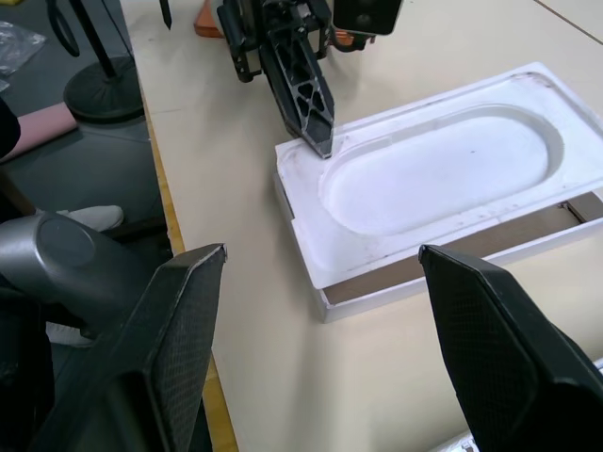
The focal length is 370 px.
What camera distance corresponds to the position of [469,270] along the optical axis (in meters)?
0.076

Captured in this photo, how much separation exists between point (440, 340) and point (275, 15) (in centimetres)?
18.5

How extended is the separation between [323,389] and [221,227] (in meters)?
0.114

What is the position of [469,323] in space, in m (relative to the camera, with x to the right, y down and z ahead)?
(0.035, 0.019, 0.074)

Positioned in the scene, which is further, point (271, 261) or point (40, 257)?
point (40, 257)

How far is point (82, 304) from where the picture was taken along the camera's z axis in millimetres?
381

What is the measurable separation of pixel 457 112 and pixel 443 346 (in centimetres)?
14.9

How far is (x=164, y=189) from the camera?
26.2 cm

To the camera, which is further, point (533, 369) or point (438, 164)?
point (438, 164)

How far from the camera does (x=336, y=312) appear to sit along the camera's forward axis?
0.187m

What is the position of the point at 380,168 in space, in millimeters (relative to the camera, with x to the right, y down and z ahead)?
(45, -31, 199)

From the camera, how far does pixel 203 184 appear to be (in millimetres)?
261

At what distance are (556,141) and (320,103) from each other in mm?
121

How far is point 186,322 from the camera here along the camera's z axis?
0.224 ft

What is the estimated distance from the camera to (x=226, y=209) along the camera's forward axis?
0.802 ft

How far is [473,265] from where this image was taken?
0.078 m

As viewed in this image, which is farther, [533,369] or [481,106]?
[481,106]
